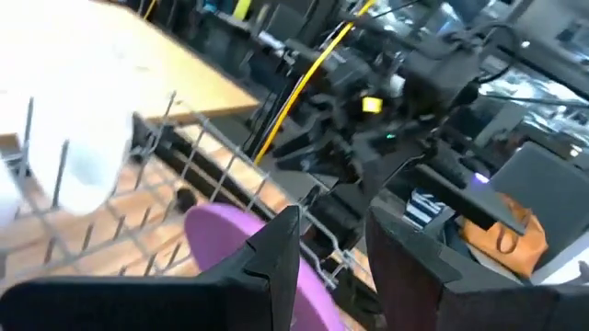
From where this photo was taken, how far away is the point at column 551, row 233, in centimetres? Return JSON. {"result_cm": 137.3}
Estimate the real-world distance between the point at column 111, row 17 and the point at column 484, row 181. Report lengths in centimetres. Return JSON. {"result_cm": 141.1}
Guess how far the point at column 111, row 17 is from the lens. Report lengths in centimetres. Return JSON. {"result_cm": 103.1}
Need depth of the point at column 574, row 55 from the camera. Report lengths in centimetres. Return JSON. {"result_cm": 244.0}
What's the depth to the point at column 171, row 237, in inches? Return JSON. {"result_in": 16.9}
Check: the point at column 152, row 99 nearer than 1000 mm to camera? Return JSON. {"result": true}
